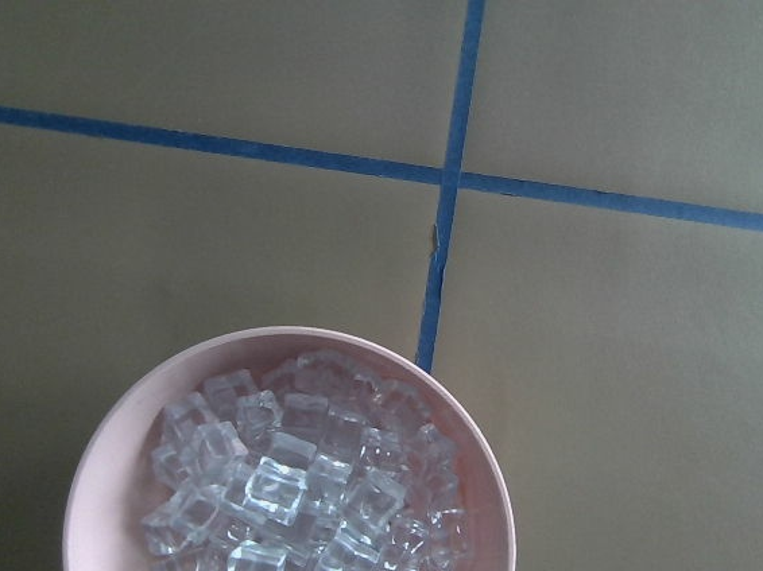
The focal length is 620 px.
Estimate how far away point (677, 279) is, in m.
0.375
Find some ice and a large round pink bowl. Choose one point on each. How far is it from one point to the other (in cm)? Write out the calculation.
Ice: at (223, 389), depth ≈ 32.5 cm
Large round pink bowl: at (115, 490), depth ≈ 30.7 cm
Difference across the image ≈ 6.8 cm
Depth difference = 32.5 − 30.7 = 1.8 cm
Distance = √(difference across the image² + depth difference²) = √(6.8² + 1.8²) = 7.0 cm
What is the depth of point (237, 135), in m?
0.373
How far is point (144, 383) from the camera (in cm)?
27.6
